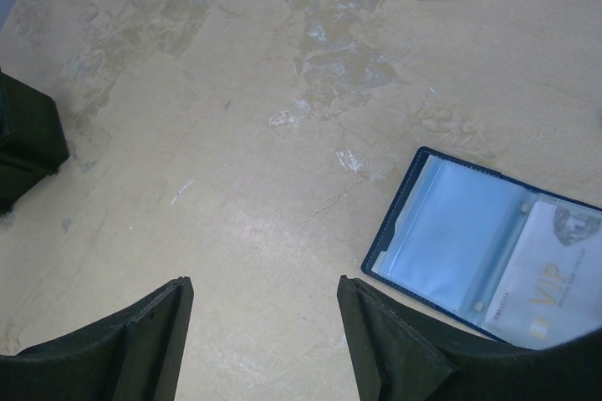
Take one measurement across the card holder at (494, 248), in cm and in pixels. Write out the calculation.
Real size ~ 10.1 cm
Opposite edges: (476, 327), (528, 184)
Size in pixels = sqrt((528 - 476)**2 + (327 - 184)**2) = 152 px
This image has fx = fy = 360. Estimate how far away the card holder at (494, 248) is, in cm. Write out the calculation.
Distance from the camera = focal length * real size / size in pixels = 360 * 10.1 / 152 = 23.9 cm
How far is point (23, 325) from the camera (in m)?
0.41
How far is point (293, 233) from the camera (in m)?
0.30
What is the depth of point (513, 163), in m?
0.25
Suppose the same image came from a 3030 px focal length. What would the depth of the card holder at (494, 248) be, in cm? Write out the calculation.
Distance from the camera = focal length * real size / size in pixels = 3030 * 10.1 / 152 = 201.3 cm
